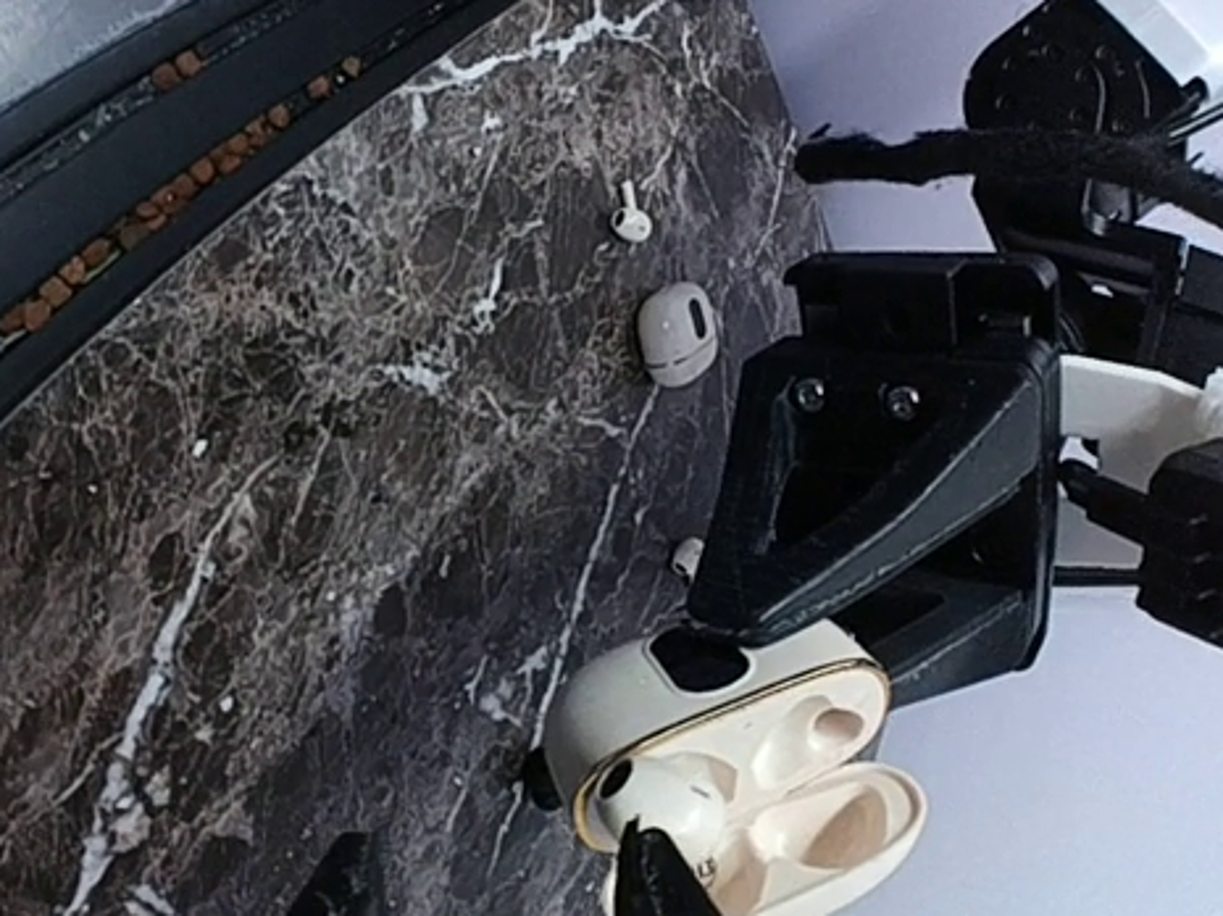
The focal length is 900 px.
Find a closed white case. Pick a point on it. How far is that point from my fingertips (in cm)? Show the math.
Where the fingertips would meet: at (501, 870), depth ≈ 9.4 cm
Closed white case: at (679, 332), depth ≈ 40.3 cm
Forward = object depth - fingertip depth = 40.3 - 9.4 = 30.9 cm
Right of the fingertips ≈ 8.2 cm
Down from the fingertips ≈ -8.8 cm
Distance = sqrt(forward^2 + right^2 + down^2) = sqrt(30.9^2 + 8.2^2 + (-8.8)^2) = 33.2 cm
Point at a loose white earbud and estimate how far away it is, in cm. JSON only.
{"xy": [629, 214], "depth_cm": 39.9}
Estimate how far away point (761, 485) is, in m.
0.16
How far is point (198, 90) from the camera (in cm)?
23.4
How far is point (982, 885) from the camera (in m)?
0.62
